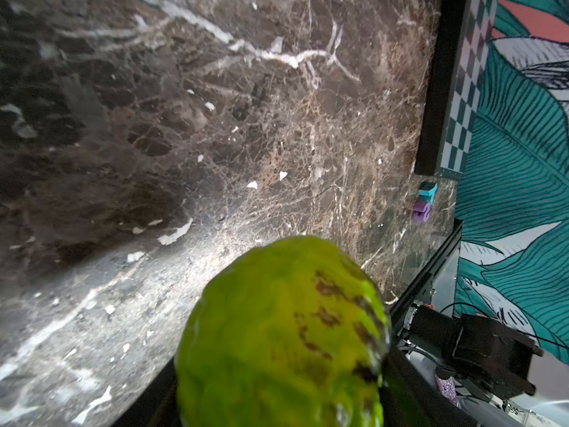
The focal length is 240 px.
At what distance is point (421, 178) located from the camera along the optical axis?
371 mm

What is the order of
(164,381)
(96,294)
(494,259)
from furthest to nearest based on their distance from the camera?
(494,259) → (96,294) → (164,381)

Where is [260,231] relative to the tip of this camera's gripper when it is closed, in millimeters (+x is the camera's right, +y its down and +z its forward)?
(-20, -36, 85)

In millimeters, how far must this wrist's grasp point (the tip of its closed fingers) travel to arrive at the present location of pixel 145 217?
94

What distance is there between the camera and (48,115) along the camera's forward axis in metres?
0.098

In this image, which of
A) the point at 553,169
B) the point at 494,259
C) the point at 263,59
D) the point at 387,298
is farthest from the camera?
the point at 494,259

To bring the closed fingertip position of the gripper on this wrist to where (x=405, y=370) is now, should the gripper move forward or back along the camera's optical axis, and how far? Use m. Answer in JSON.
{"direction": "back", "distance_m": 0.025}

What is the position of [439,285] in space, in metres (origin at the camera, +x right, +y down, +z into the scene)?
(0.339, 0.148, 0.525)

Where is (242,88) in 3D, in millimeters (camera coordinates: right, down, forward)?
(-27, -75, 151)

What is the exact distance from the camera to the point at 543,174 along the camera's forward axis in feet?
1.480

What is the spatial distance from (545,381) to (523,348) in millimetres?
34

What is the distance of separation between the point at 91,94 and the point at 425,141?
369 mm

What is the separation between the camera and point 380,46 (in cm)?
23.9

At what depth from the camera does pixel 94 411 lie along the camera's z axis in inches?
5.16

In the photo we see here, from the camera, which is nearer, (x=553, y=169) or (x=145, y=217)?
(x=145, y=217)

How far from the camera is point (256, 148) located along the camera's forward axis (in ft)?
0.546

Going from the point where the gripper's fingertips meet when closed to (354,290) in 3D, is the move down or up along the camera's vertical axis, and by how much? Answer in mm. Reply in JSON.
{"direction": "up", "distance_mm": 25}

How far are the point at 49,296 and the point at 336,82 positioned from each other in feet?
0.751

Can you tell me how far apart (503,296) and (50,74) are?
0.833m

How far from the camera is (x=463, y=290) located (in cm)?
65.1

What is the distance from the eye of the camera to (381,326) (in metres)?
0.075

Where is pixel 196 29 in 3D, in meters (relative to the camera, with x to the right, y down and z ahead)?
(-0.047, -0.093, 0.127)

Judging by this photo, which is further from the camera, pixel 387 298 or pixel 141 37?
pixel 387 298

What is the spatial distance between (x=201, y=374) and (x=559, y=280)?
73.6 cm

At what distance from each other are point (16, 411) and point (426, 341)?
45.2 centimetres

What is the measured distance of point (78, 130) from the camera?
0.345ft

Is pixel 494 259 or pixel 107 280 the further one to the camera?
pixel 494 259
